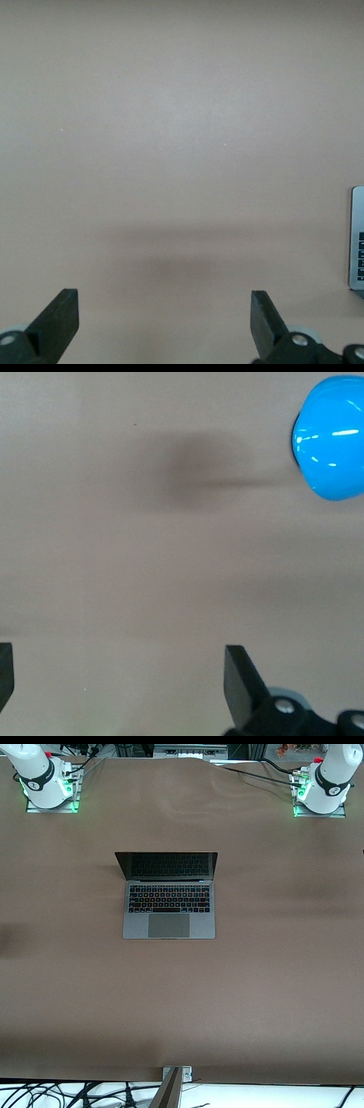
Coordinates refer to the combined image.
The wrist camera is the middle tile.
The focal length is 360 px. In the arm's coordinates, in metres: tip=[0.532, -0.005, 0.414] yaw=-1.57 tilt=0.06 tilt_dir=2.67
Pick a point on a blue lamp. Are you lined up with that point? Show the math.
Blue lamp: at (352, 435)
Where the gripper would land: (143, 513)
Offset right in the image ~ 0.186 m
Offset up in the image ~ 0.103 m
Image right, in the arm's axes = (cos(yaw), sin(yaw)) = (cos(-1.57), sin(-1.57)) = (0.001, -1.000)
Image up, in the arm's axes = (-sin(yaw), cos(yaw)) = (1.000, 0.001)
Move = offset right * image right + offset up * image up = 0.186 * (0.001, -1.000) + 0.103 * (1.000, 0.001) = (0.103, -0.186) m
Target = tip + move = (0.532, -0.005) + (0.103, -0.186) = (0.635, -0.191) m
Length of the move = sqrt(0.103**2 + (-0.186)**2) = 0.213 m
Lined up (within 0.02 m)? 0.213 >= 0.02, so no
